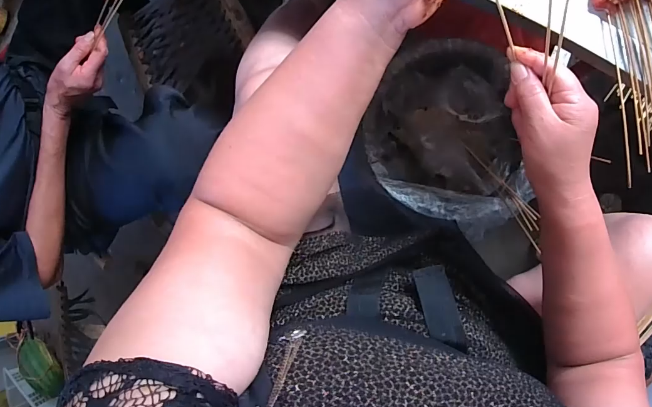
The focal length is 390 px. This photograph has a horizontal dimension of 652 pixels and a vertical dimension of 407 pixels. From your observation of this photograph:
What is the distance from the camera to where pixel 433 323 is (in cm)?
33.9

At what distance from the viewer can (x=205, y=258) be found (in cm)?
24.5

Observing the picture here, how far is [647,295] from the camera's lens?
0.299 m

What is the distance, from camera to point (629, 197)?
65.4 cm

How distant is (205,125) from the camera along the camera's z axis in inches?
15.48

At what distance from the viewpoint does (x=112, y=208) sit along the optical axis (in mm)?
449

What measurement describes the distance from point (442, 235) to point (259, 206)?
0.923 ft

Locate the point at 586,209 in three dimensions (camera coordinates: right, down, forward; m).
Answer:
(0.205, 0.012, 0.257)

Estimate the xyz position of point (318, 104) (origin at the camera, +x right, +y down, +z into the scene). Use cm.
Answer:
(-0.6, -6.9, 26.6)

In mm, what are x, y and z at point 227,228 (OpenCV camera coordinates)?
(-71, 20, 273)

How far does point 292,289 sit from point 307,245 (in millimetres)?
53

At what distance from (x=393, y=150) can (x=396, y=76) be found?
110 mm

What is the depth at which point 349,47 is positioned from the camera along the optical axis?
9.81 inches

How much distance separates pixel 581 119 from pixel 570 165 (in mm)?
37

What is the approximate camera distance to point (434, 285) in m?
0.357

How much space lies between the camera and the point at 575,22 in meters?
0.257
